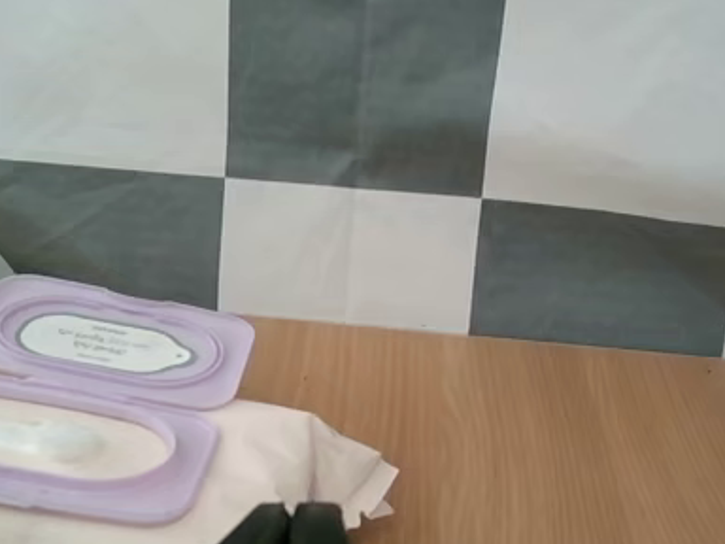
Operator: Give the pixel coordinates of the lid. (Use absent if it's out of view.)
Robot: [99, 340]
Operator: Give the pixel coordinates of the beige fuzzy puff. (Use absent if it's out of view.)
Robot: absent
